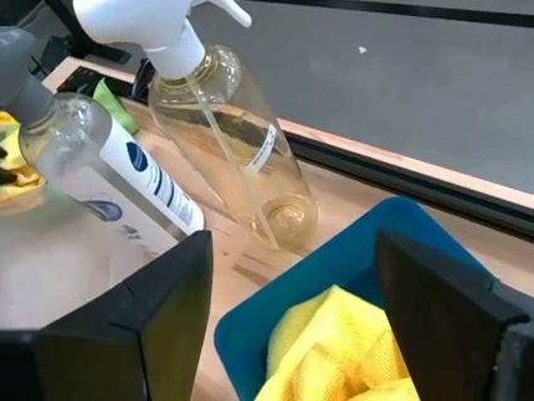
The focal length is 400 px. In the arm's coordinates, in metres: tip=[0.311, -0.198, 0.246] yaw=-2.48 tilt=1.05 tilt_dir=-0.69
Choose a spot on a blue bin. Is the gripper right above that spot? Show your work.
Blue bin: pixel (415, 221)
Spot straight below the gripper: (383, 383)
Offset right in the picture ~ 0.044 m
Offset up in the picture ~ 0.113 m
Picture right, in the arm's axes = (cos(yaw), sin(yaw)) = (cos(-2.48), sin(-2.48)) = (-0.789, -0.614)
Picture up, in the arm's axes = (-sin(yaw), cos(yaw)) = (0.614, -0.789)
Move = offset right * picture right + offset up * picture up = 0.044 * (-0.789, -0.614) + 0.113 * (0.614, -0.789) = (0.035, -0.116) m
Target = tip + move = (0.311, -0.198) + (0.035, -0.116) = (0.346, -0.314) m
Length of the move = sqrt(0.035**2 + (-0.116)**2) = 0.121 m
Lined up (within 0.02 m)? 0.121 >= 0.02, so no
